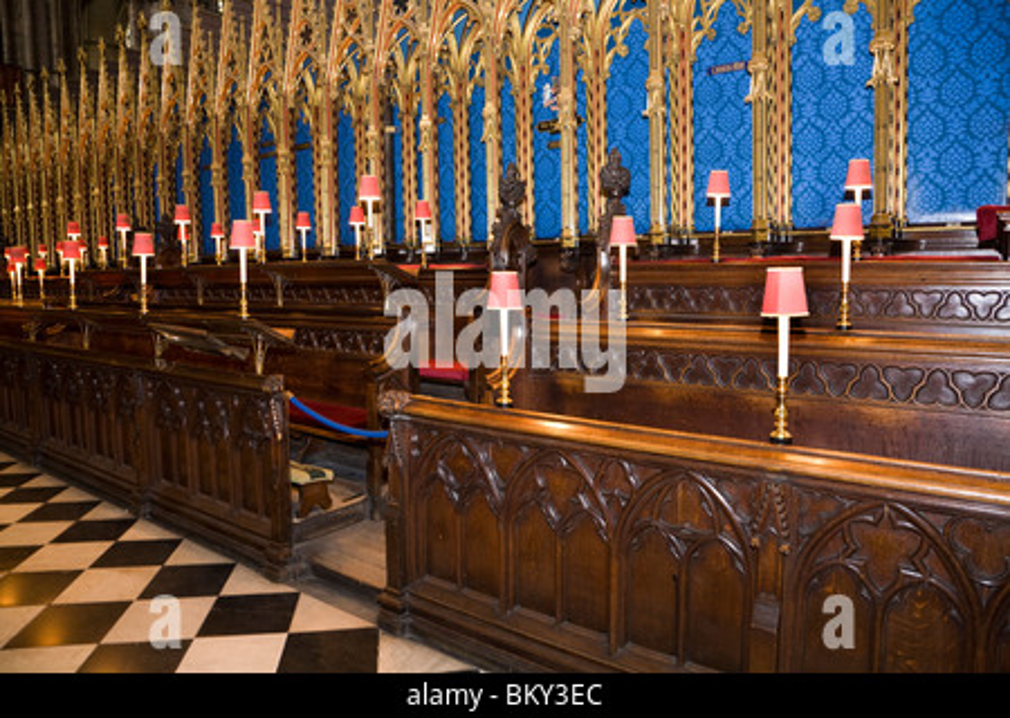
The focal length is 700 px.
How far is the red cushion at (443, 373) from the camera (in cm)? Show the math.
Opposite edges: (419, 374), (469, 372)
Physical span ≈ 37.5 cm
Span in pixels = √((469 - 419)² + (374 - 372)²) = 50 px
Depth = focal length × physical span / span in pixels = 700 × 37.5 / 50 = 525.0 cm
